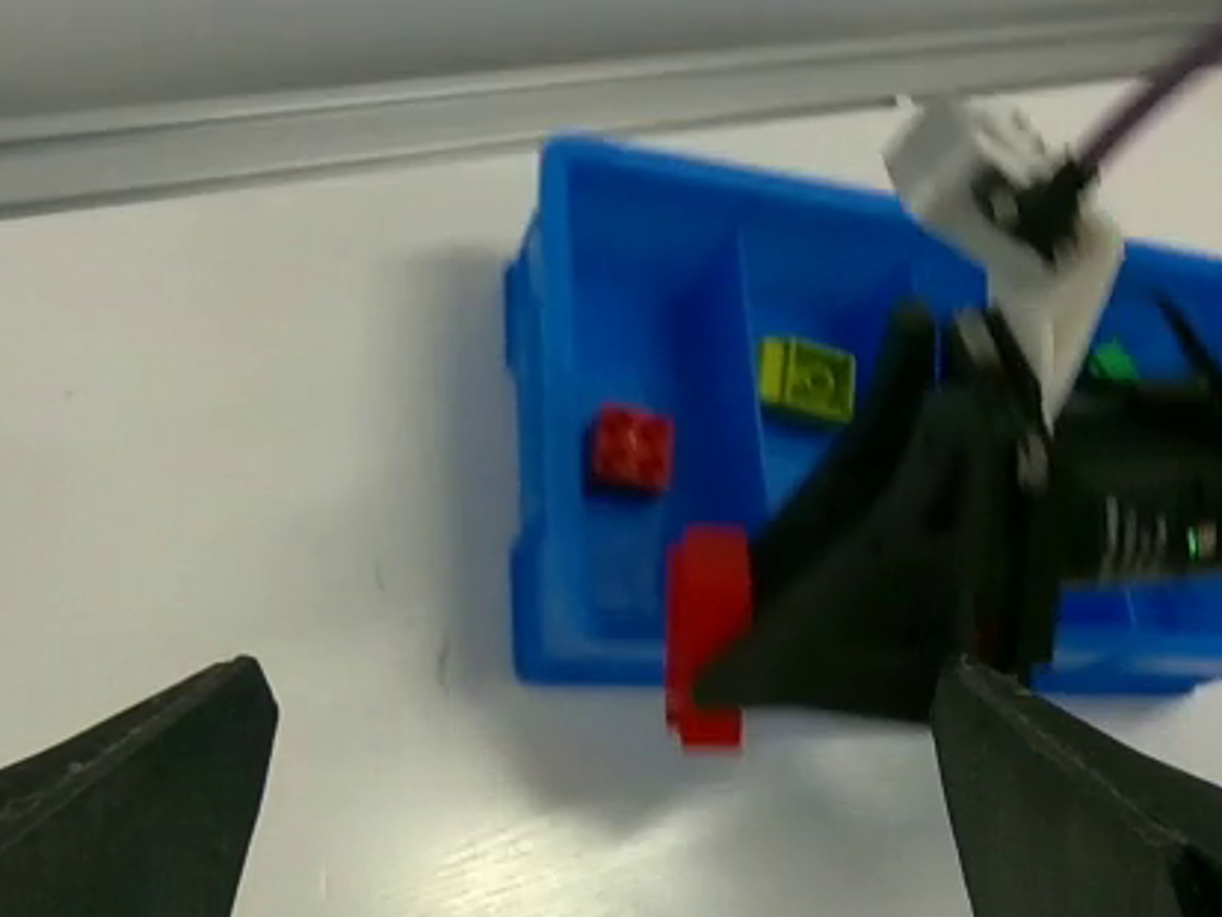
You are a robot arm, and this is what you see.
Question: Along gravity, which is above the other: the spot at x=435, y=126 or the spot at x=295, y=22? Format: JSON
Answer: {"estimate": "spot at x=295, y=22"}

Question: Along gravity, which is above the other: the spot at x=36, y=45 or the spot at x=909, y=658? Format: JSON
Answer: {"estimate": "spot at x=909, y=658"}

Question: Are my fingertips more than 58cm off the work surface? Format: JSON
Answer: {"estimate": false}

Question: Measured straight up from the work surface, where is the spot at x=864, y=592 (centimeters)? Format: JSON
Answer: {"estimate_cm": 16.6}

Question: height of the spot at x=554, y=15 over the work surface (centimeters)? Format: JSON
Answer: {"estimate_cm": 2.6}

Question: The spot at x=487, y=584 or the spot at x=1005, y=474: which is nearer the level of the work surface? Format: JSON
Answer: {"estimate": "spot at x=487, y=584"}

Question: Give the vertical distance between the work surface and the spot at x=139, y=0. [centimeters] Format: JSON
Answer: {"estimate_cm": 5.1}

